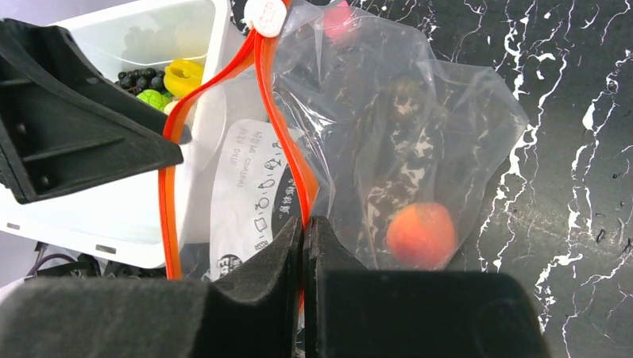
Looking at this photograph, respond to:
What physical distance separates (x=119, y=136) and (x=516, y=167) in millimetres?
349

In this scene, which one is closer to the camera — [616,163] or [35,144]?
[35,144]

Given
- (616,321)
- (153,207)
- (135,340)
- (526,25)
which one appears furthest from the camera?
(153,207)

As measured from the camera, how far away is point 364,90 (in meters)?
0.43

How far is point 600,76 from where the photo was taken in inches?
12.86

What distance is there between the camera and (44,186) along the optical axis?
195mm

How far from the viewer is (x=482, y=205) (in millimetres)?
351

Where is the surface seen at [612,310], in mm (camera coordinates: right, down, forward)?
(257, 114, 288)

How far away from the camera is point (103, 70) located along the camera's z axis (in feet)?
2.07

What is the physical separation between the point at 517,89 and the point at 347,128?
0.19 meters

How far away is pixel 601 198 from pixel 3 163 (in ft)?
1.46

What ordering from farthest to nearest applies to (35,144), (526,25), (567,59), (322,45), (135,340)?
(322,45) → (526,25) → (567,59) → (35,144) → (135,340)

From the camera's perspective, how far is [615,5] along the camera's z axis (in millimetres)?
333

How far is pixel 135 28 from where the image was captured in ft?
1.60

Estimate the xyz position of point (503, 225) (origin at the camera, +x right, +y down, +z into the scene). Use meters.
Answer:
(0.187, 0.047, 0.339)

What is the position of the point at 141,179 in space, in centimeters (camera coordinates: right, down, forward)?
(-29.6, 0.0, 58.8)

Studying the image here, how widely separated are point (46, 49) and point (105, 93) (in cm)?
4.3

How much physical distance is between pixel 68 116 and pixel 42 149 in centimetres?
2.3

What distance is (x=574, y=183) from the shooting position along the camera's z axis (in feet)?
1.04

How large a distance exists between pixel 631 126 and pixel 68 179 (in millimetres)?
450

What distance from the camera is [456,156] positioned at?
1.216 ft

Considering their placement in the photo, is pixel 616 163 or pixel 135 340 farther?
pixel 616 163

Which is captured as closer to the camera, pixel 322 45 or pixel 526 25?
pixel 526 25
